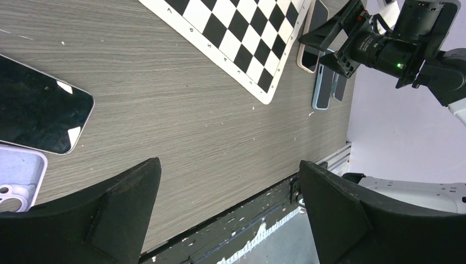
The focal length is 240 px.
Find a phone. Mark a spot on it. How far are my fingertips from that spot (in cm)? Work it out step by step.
Where the fingertips would meet: pixel (227, 162), depth: about 14.9 cm
Phone: pixel (45, 106), depth: about 22.6 cm
Ahead = object depth - fingertip depth = 22.6 - 14.9 = 7.7 cm
Right of the fingertips: about -17.7 cm
Down from the fingertips: about -4.3 cm
Total distance = sqrt(ahead^2 + right^2 + down^2) = sqrt(7.7^2 + (-17.7)^2 + (-4.3)^2) = 19.8 cm
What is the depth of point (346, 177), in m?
0.603
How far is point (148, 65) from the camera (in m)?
0.296
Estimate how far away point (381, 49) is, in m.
0.402
